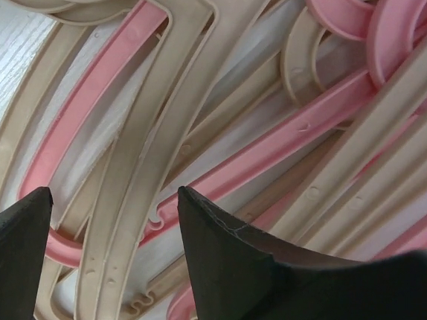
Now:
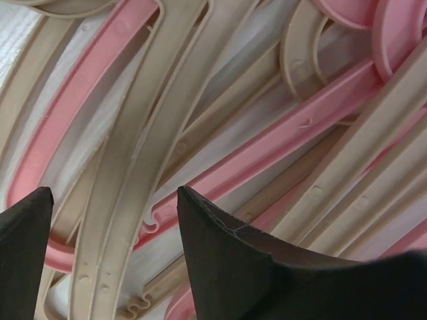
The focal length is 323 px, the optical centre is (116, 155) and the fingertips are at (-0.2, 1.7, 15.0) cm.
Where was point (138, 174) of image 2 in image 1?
[145, 174]
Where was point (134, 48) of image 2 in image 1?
[143, 55]
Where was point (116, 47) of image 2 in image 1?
[127, 53]
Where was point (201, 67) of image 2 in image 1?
[206, 72]
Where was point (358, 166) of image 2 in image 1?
[354, 168]
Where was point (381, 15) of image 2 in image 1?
[375, 26]
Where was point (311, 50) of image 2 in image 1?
[310, 59]
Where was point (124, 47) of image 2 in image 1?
[134, 53]
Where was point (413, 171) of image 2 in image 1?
[405, 173]
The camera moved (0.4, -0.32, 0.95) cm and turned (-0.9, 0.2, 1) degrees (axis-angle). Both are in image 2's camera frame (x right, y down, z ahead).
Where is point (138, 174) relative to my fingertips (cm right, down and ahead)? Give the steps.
Match in image 1: (145, 174)
Lens distortion: small
Without the rotation = (145, 174) rotated by (0.9, -0.2, -1) degrees = (144, 168)
Shift in x = 144 - 138 = 6 px, too small to triangulate
Depth by eye ≈ 16.0 cm
Right of the camera = (x - centre x) * depth / focal length = (138 - 116) * 16.0 / 323 = 1.1 cm
Down from the camera = (y - centre y) * depth / focal length = (174 - 155) * 16.0 / 323 = 0.9 cm
Offset = (right, down, depth) - fingertips = (1.1, 0.9, 16.0) - (-0.2, 1.7, 15.0) = (1.3, -0.8, 1.0) cm
Between the fingers? maybe
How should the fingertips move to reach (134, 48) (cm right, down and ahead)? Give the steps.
Match in image 1: (143, 55)
Lens distortion: small
Without the rotation = (143, 55) rotated by (0.9, -0.2, -1) degrees = (140, 49)
Shift in x = 140 - 134 = 6 px, too small to triangulate
Depth by eye ≈ 16.3 cm
Right of the camera = (x - centre x) * depth / focal length = (134 - 116) * 16.3 / 323 = 0.9 cm
Down from the camera = (y - centre y) * depth / focal length = (48 - 155) * 16.3 / 323 = -5.4 cm
Offset = (right, down, depth) - fingertips = (0.9, -5.4, 16.3) - (-0.2, 1.7, 15.0) = (1.1, -7.1, 1.3) cm
Between the fingers? no
